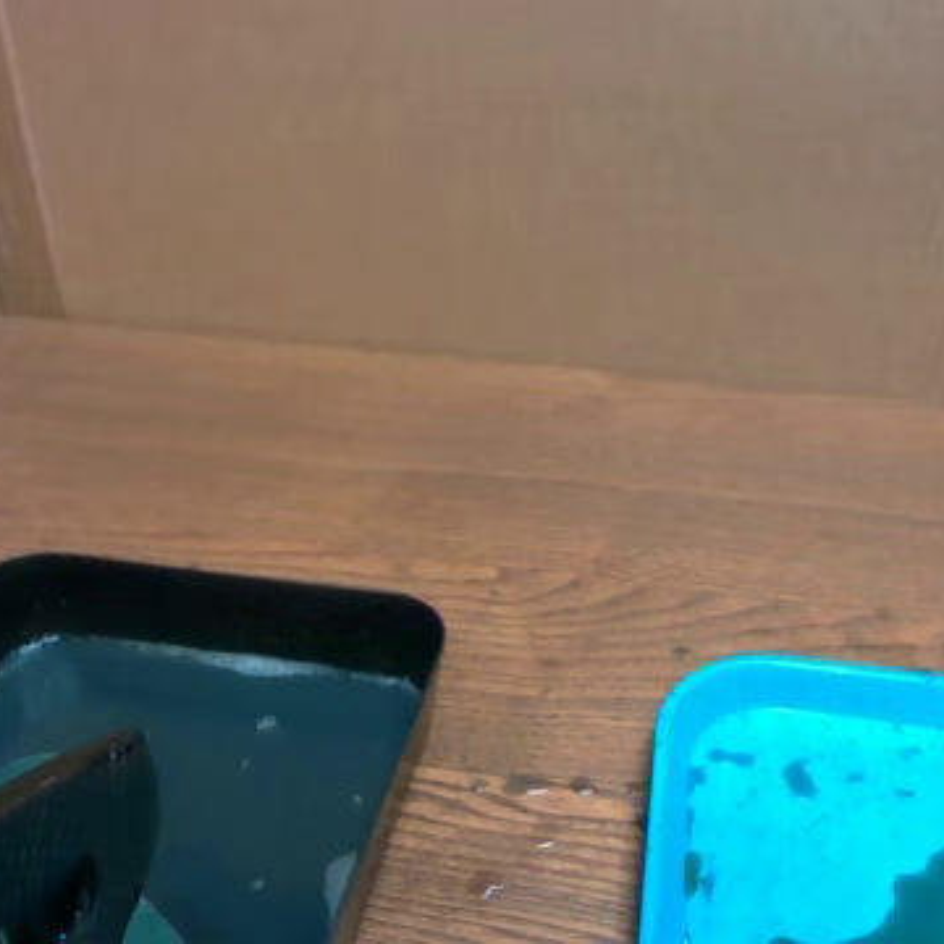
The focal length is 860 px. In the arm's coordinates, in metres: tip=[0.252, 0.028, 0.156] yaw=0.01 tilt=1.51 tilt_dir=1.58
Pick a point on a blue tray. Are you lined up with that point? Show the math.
Blue tray: pixel (822, 756)
Going straight down, the gripper lands: below the image
Error right in the image ≈ 0.101 m
Error up in the image ≈ 0.154 m
Image right, in the arm's axes = (cos(yaw), sin(yaw)) = (cos(0.01), sin(0.01)) = (1.000, 0.010)
Image up, in the arm's axes = (-sin(yaw), cos(yaw)) = (-0.010, 1.000)
Move = error right × image right + error up × image up = 0.101 × (1.000, 0.010) + 0.154 × (-0.010, 1.000) = (0.099, 0.155) m
Goal = tip + move = (0.252, 0.028) + (0.099, 0.155) = (0.351, 0.183) m
Length of the move = √(0.099² + 0.155²) = 0.184 m
Lined up (within 0.02 m)? 0.184 ≥ 0.02, so no
